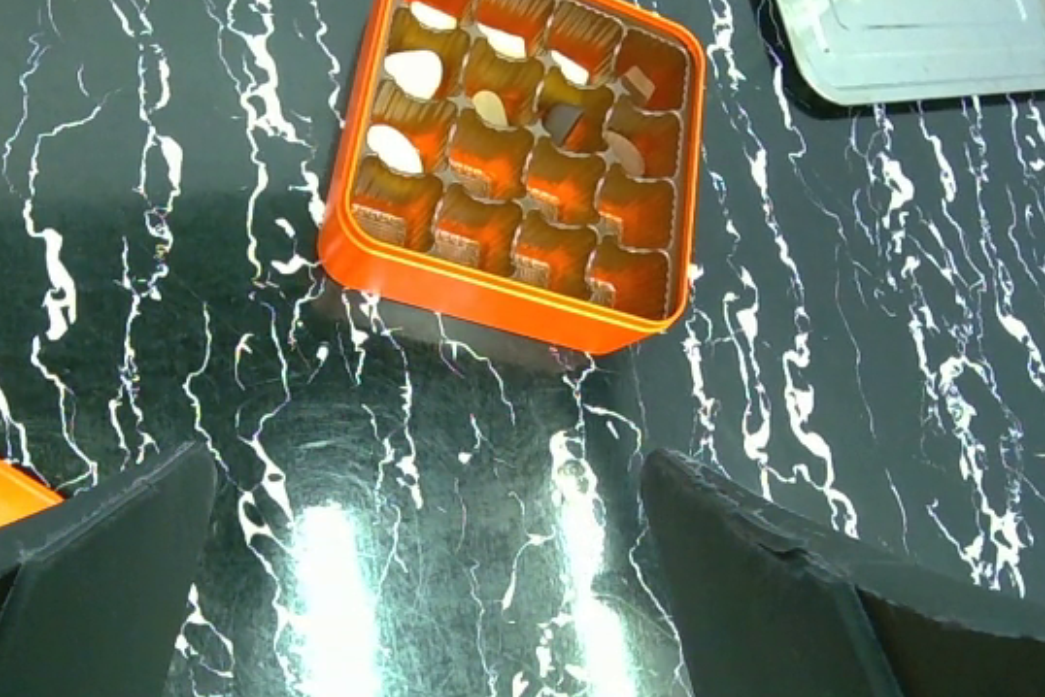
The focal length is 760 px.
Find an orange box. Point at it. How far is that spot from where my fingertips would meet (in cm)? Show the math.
Where the fingertips would meet: pixel (428, 472), depth: about 14.9 cm
Orange box: pixel (558, 103), depth: about 42.4 cm
Forward = object depth - fingertip depth = 42.4 - 14.9 = 27.5 cm
Right of the fingertips: about 6.9 cm
Down from the fingertips: about -17.1 cm
Straight-line distance = sqrt(forward^2 + right^2 + down^2) = sqrt(27.5^2 + 6.9^2 + (-17.1)^2) = 33.1 cm
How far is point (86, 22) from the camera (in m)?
0.373
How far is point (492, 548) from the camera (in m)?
0.388
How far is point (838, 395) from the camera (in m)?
0.484
